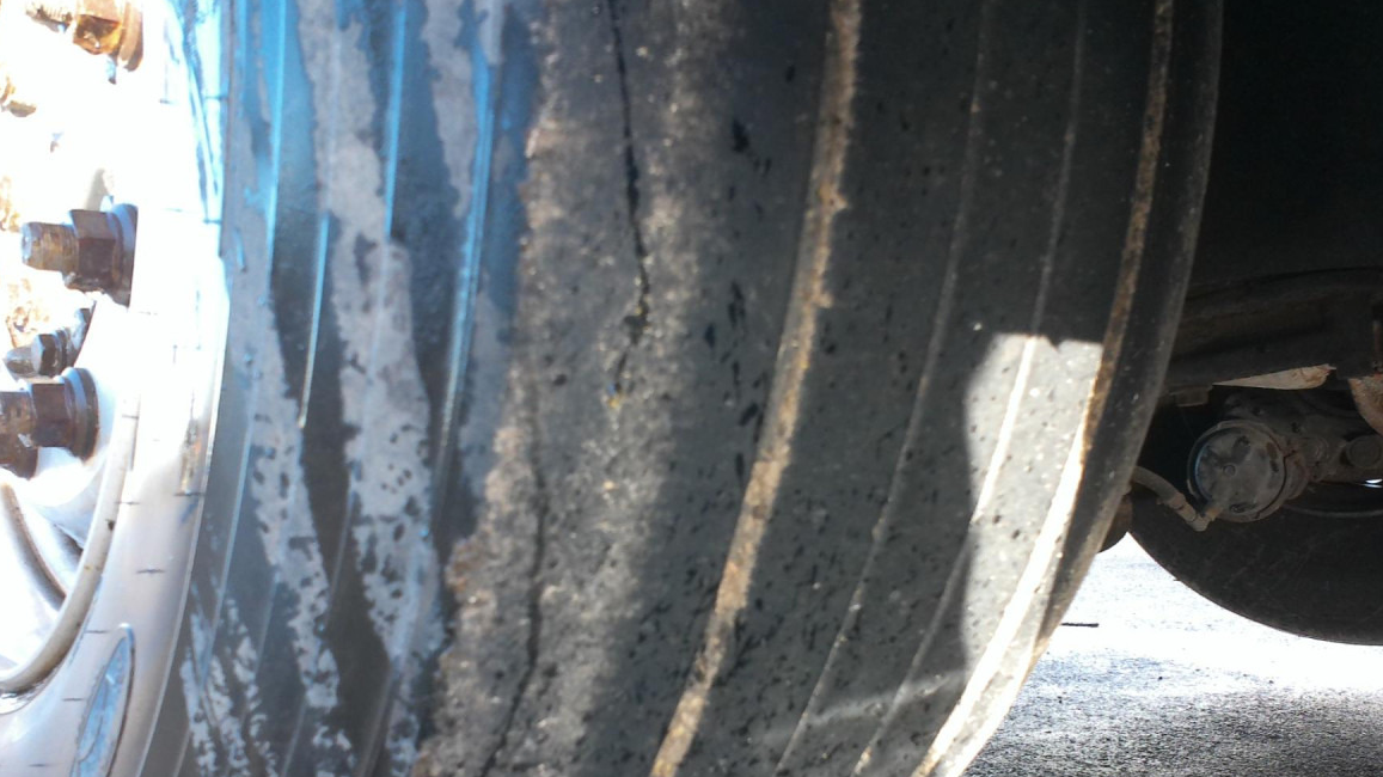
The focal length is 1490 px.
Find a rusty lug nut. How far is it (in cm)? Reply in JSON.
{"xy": [47, 413], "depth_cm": 74.4}
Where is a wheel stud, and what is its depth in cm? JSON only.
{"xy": [85, 251], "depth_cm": 64.8}
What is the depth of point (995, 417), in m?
0.550
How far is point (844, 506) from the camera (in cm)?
53.2
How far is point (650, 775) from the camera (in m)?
0.540
